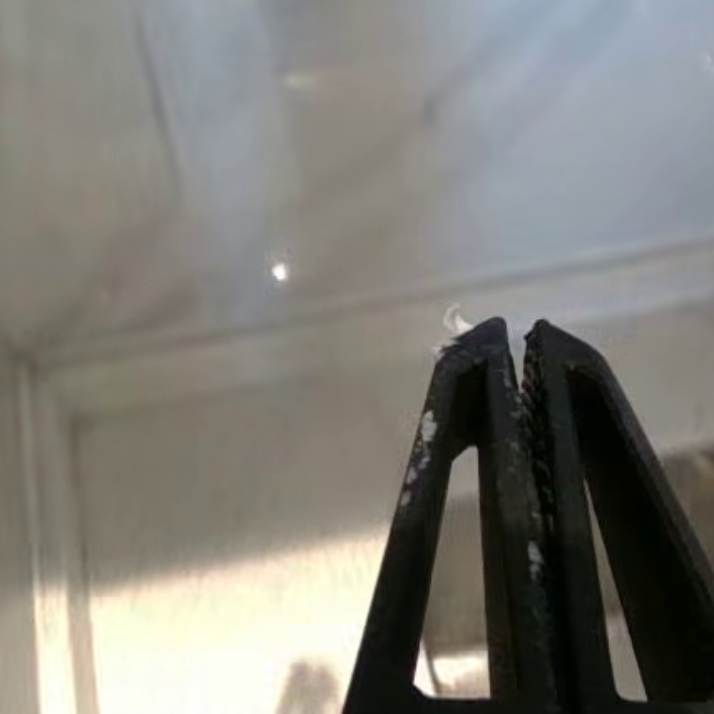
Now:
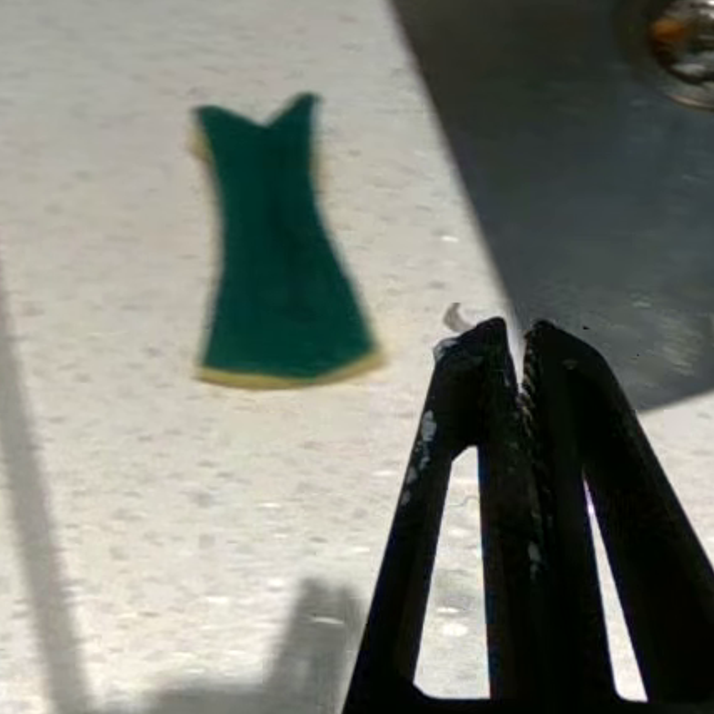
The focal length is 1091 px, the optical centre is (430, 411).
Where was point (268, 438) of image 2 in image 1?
out of view
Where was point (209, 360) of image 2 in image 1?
out of view
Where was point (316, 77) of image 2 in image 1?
out of view
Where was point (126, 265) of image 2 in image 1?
out of view
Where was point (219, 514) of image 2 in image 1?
out of view
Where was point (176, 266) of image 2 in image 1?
out of view
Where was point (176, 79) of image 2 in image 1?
out of view
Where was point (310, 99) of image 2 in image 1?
out of view
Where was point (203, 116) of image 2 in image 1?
out of view
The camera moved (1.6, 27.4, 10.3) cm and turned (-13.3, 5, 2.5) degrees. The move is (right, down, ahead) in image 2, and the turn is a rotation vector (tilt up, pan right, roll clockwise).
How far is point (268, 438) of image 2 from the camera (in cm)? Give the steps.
Match in image 1: out of view, so can't triangulate
Depth: about 33.0 cm
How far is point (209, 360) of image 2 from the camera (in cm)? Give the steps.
Match in image 1: out of view, so can't triangulate
Depth: about 32.6 cm
